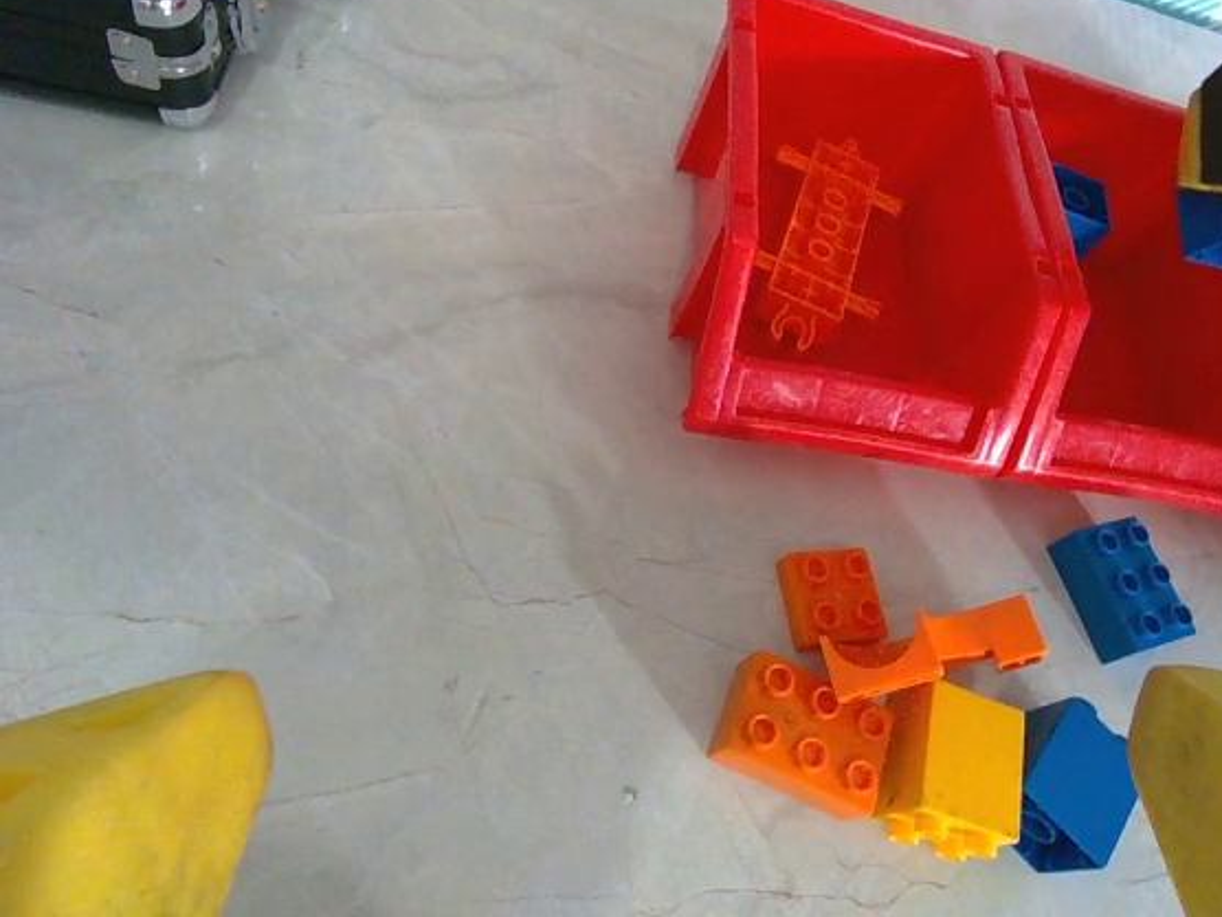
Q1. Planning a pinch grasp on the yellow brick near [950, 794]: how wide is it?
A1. 39 millimeters

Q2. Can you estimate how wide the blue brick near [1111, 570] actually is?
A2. 37 millimeters

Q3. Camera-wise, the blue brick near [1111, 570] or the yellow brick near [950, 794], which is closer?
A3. The yellow brick

